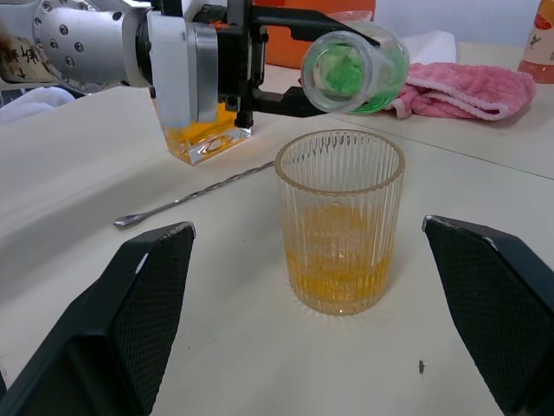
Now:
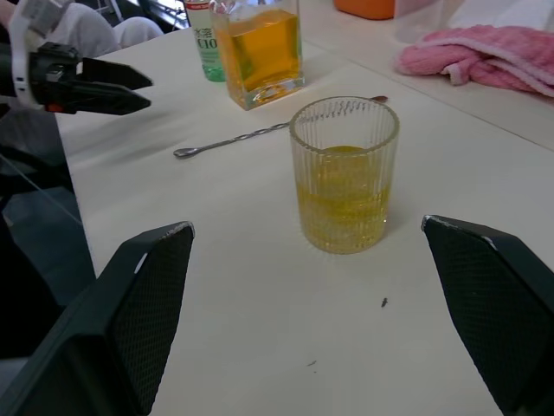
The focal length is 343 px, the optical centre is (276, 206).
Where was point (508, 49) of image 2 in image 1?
[442, 82]
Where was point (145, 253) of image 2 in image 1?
on the gripper
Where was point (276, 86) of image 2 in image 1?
[221, 137]
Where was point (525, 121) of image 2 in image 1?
[477, 145]
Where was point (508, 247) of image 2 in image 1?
on the gripper
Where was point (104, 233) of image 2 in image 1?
[21, 343]
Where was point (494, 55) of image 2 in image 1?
[431, 88]
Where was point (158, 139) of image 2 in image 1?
[89, 209]
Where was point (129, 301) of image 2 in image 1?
on the gripper
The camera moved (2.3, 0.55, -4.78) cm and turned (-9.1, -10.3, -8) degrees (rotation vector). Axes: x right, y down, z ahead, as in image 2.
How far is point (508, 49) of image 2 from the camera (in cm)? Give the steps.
In image 1: (442, 82)
Lens distortion: small
Without the rotation = (442, 82) rotated by (9.1, 10.3, 8) degrees = (567, 31)
Parallax in x = 567 - 508 = 59 px
Pixels from centre = 567 - 276 = 291 px
Depth = (focal length * move right - pixels from centre * move ahead) / parallax = (343 * 2.3 - 291 * (-4.78)) / 59 = (788.9 - (-1390.98)) / 59 = 2179.88 / 59 = 36.9 cm
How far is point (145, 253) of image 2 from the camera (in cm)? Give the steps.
In image 1: it moves with the camera, so can't triangulate
Estimated depth ~ 7.1 cm
